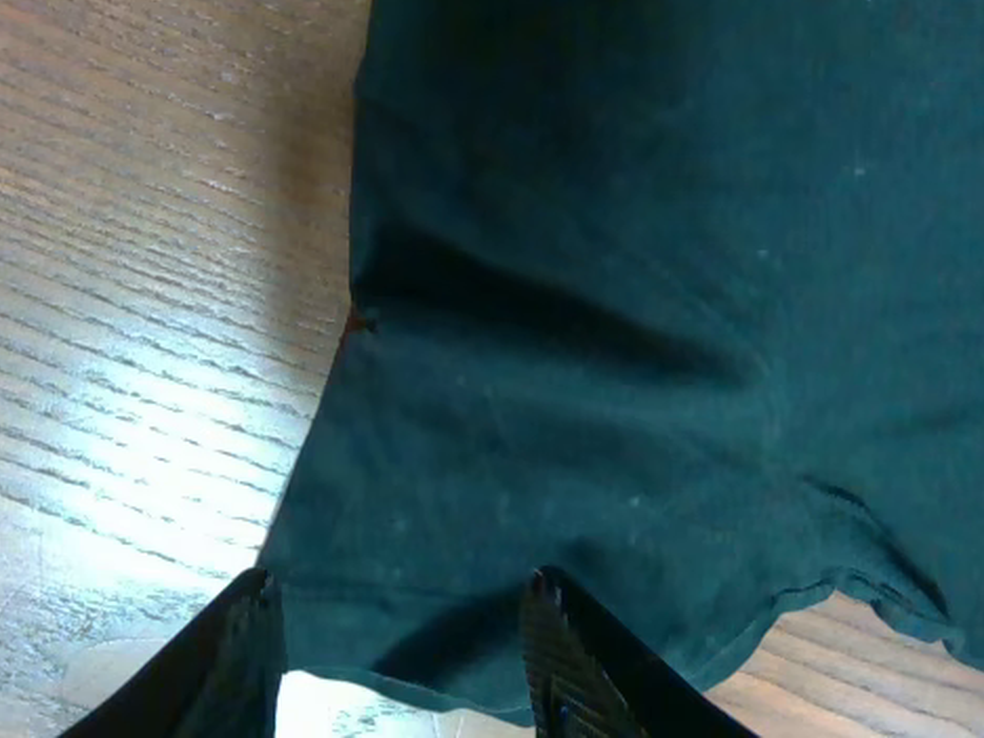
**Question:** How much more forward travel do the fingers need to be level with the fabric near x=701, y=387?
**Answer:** 8.6 cm

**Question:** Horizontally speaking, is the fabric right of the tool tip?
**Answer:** yes

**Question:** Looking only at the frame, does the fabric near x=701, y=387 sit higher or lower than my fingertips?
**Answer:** higher

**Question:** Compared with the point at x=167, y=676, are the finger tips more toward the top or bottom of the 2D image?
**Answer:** top

